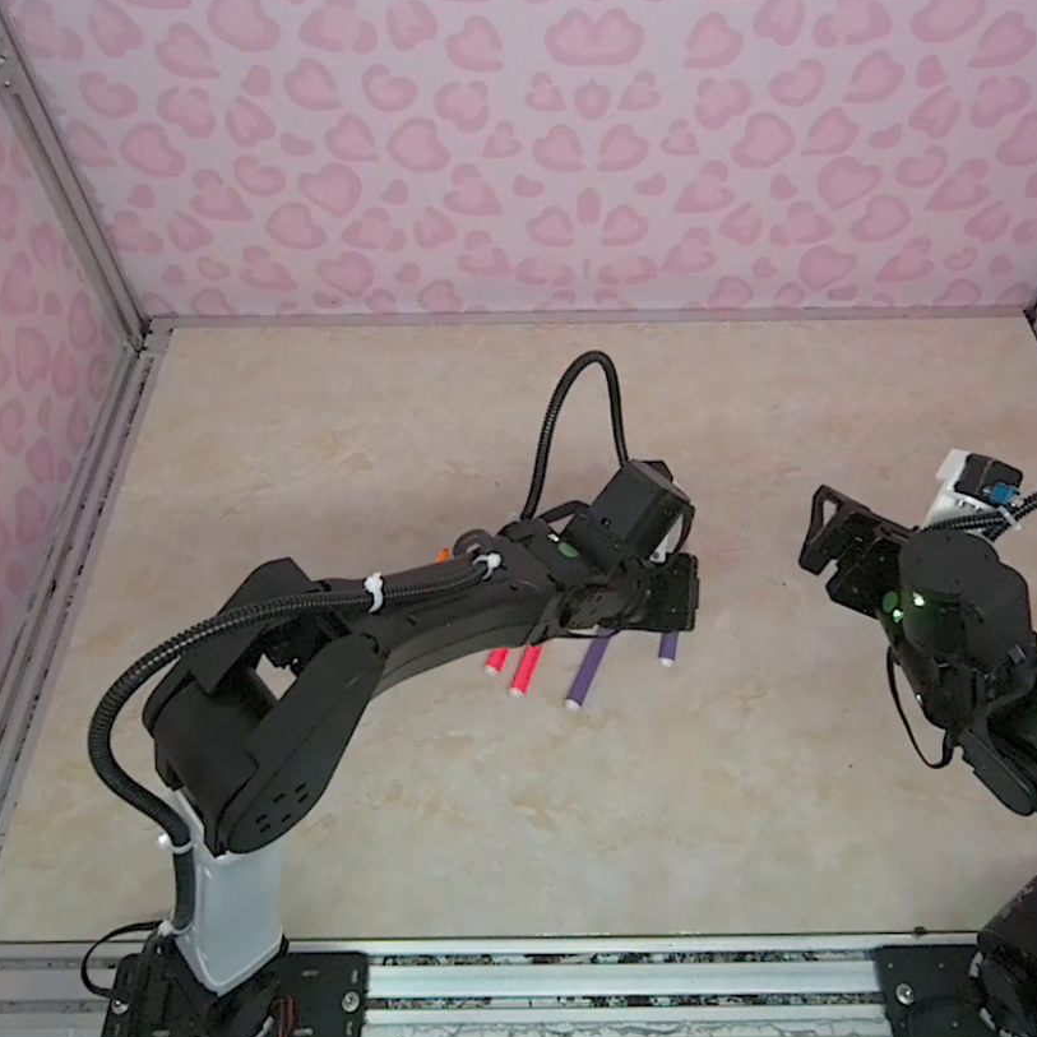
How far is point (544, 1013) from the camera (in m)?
0.76
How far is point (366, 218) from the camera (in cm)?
115.1
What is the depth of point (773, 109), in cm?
104.4
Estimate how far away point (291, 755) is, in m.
0.48
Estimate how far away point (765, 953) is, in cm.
77.9
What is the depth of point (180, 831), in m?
0.53
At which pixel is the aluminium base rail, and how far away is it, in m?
(22, 1009), 0.764 m
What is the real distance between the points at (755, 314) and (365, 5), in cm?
61.8
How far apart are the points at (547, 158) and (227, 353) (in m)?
0.47
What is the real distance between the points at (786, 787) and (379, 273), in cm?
75.2
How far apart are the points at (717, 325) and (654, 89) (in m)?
0.33
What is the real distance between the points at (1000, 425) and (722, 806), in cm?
58.1
